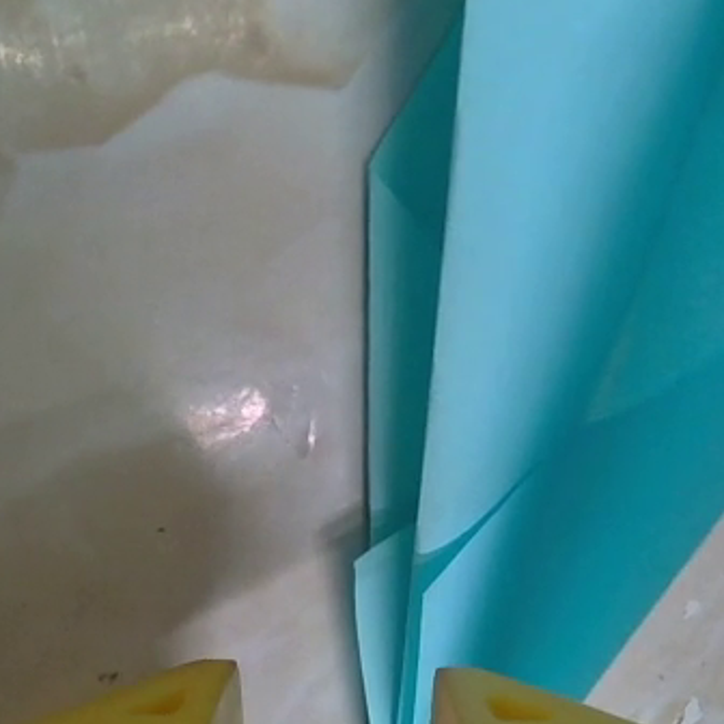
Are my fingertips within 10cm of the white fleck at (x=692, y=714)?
No.

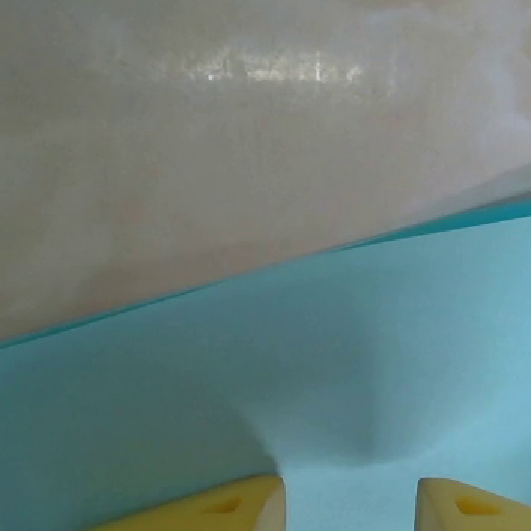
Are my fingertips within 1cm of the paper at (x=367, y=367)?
No.

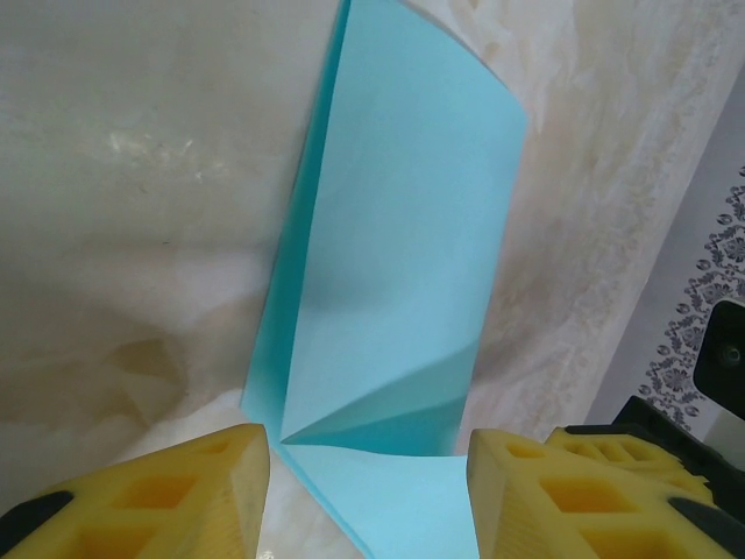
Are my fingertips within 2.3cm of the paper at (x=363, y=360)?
No.

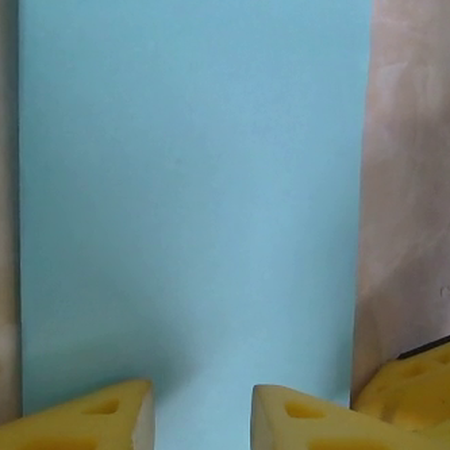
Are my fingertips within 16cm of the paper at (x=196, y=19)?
Yes.

